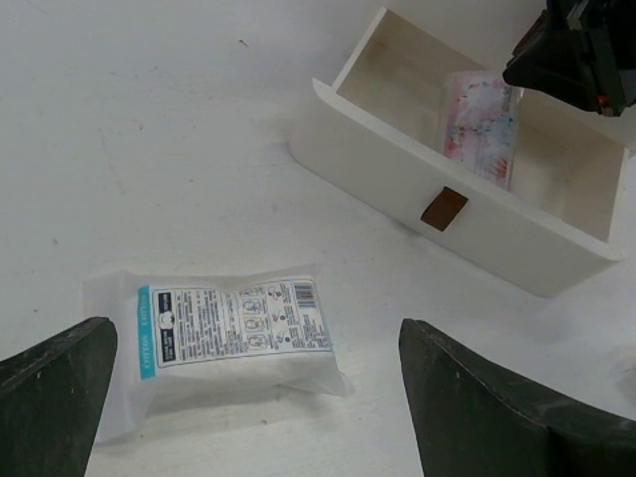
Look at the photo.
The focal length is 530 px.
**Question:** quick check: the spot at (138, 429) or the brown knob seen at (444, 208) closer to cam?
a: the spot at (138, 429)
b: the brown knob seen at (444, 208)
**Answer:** a

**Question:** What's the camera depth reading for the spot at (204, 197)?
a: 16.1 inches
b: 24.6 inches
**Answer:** a

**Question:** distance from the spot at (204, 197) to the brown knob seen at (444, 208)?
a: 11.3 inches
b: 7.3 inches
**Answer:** b

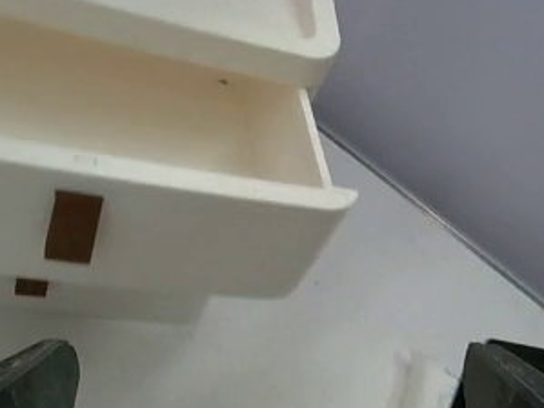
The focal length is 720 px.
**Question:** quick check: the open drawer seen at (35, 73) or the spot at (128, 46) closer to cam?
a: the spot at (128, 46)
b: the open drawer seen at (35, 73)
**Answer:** a

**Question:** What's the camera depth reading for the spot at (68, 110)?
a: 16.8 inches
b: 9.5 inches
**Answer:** a

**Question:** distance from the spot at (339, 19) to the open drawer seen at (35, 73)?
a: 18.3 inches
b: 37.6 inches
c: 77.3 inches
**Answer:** a

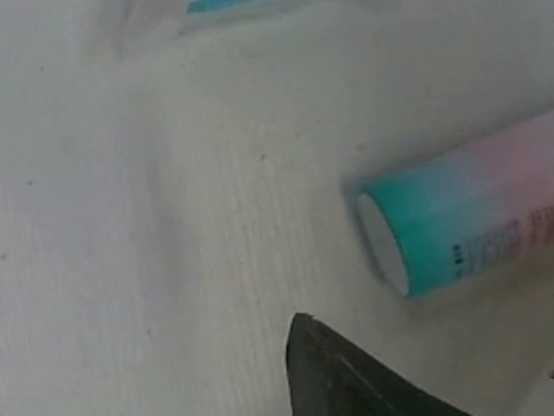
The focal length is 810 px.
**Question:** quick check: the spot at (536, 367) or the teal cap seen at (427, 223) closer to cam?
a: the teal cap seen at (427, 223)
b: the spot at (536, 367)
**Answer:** a

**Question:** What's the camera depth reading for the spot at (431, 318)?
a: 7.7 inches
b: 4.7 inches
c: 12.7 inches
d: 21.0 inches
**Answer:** c

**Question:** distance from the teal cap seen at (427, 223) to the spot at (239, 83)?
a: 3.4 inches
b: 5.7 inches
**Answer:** a

